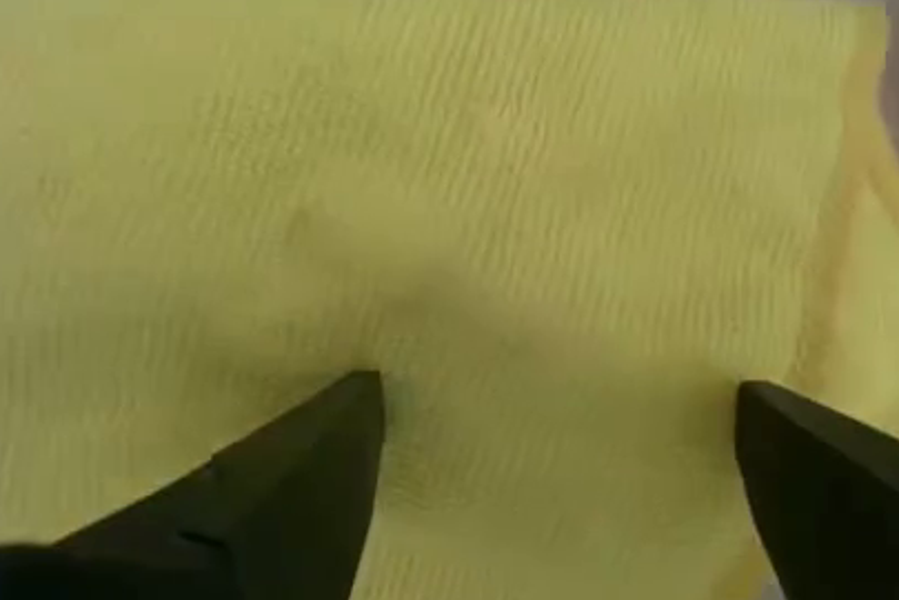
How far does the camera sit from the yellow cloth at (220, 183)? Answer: 0.106m
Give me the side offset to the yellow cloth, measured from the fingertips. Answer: 0.052m left
